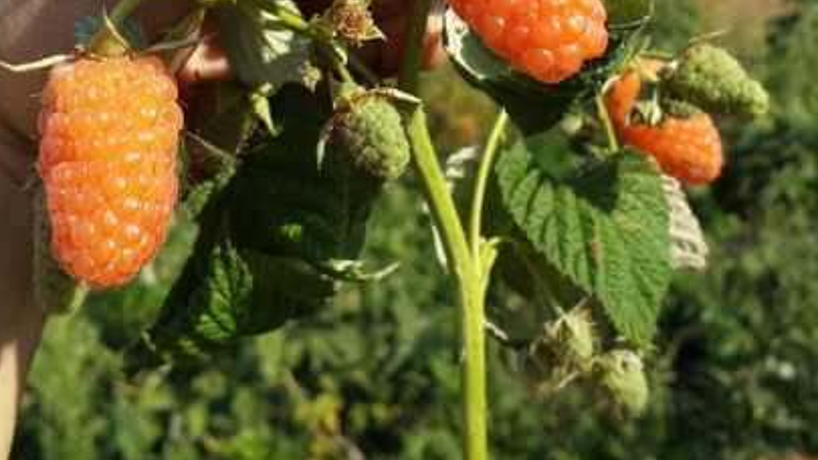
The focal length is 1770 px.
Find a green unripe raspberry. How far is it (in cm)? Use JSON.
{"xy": [51, 269], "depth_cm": 29.0}
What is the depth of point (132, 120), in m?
0.277
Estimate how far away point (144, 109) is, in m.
0.278
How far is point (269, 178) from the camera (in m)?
0.317
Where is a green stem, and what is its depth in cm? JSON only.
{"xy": [455, 253], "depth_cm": 30.9}
